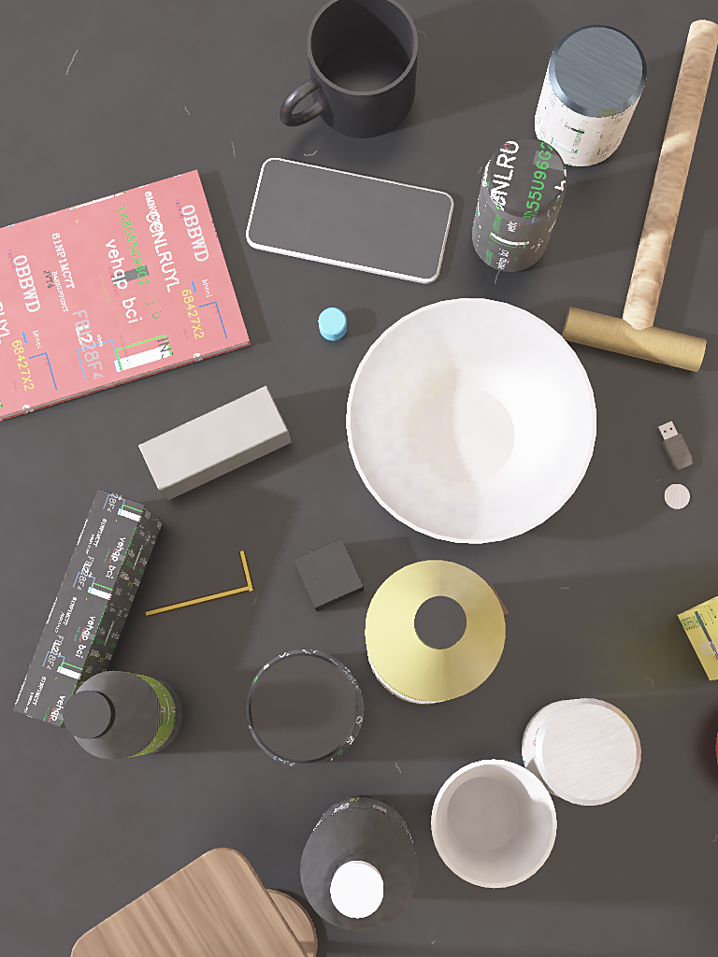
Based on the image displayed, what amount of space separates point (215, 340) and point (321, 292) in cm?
9.5

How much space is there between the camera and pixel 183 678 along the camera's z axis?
116.1 centimetres

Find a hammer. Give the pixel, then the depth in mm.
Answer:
(659, 229), 1188 mm

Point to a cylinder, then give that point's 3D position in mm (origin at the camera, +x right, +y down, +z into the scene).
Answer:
[333,323], at (-20, -123, 1184)

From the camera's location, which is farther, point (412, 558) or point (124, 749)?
point (412, 558)

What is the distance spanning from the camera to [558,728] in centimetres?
104.3

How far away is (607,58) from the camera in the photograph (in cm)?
112.2

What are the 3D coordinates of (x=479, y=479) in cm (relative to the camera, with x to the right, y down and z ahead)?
(9.5, 0.1, 117.9)

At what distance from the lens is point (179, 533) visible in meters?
1.179

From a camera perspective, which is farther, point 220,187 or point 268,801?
point 220,187

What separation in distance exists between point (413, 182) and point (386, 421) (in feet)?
0.672

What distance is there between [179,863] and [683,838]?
385 millimetres

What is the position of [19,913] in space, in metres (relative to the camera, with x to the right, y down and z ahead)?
(-0.259, 0.331, 1.134)

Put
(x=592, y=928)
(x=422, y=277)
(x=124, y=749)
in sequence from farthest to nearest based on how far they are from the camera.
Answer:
(x=422, y=277)
(x=592, y=928)
(x=124, y=749)

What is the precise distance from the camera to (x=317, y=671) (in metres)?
1.034

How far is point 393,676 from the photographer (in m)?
0.920

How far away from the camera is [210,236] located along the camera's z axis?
3.947 ft

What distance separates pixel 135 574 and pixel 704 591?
44.3 centimetres

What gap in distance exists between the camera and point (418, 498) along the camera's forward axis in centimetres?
116.1
